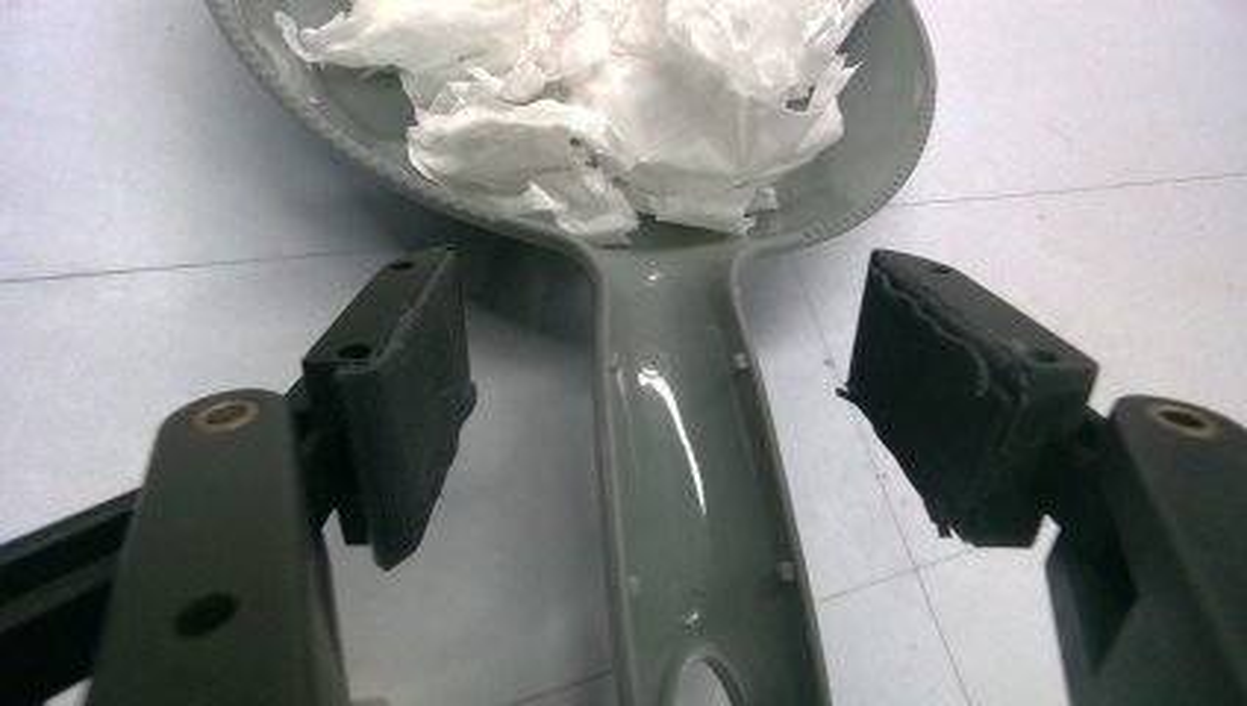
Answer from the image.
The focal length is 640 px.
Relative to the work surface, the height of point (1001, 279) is 0.0 cm.
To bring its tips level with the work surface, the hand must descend 3.3 cm.
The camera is 12.6 cm above the work surface.
